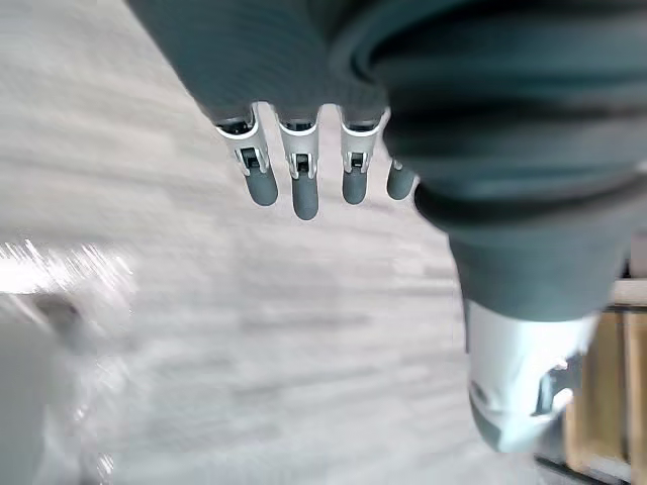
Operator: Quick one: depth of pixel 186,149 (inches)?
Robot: Maybe 20.7 in.
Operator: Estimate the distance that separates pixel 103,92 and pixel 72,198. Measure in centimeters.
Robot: About 17.7 cm, straight-line.
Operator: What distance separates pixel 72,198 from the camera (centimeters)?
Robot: It's 43.7 cm away.
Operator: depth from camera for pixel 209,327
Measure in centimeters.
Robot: The depth is 51.7 cm.
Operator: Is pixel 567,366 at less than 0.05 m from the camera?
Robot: No.
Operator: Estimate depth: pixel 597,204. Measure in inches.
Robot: I'd say 2.3 in.
